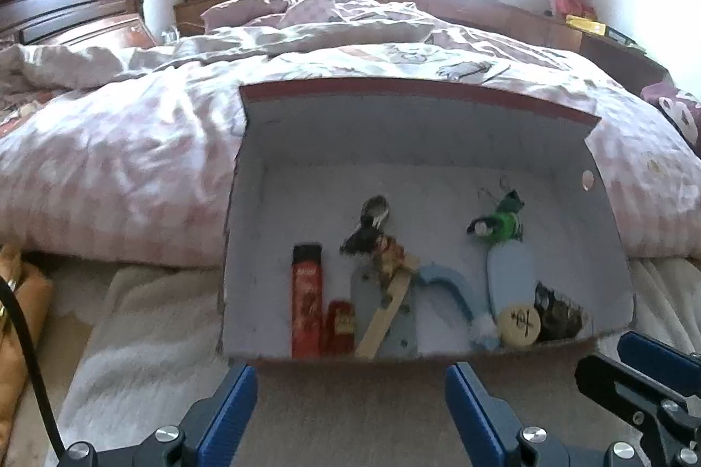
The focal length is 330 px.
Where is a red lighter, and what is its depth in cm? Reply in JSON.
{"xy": [307, 300], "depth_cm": 21.6}
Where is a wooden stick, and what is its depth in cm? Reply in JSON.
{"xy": [386, 317], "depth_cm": 20.5}
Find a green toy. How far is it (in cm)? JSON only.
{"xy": [503, 224], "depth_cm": 22.2}
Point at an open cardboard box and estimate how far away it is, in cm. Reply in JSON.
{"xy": [412, 131], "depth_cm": 23.3}
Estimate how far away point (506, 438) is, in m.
0.073
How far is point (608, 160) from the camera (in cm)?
26.5
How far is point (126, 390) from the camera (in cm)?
19.2
